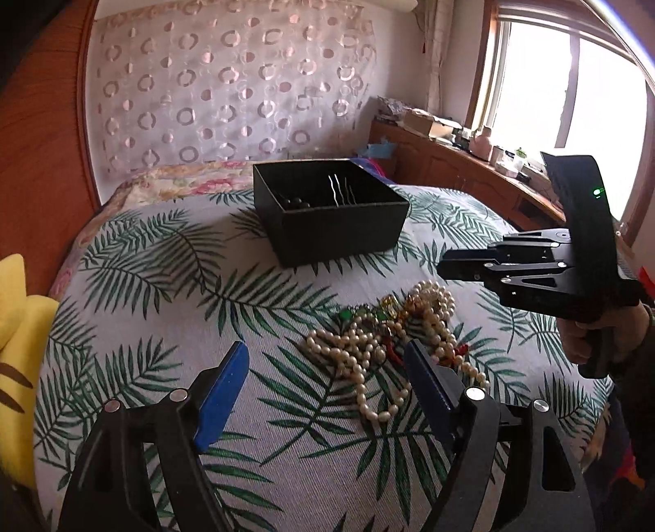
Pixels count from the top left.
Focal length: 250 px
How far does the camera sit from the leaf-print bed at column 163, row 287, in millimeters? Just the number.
185
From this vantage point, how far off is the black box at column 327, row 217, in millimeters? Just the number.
198
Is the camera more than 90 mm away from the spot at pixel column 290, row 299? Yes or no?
yes
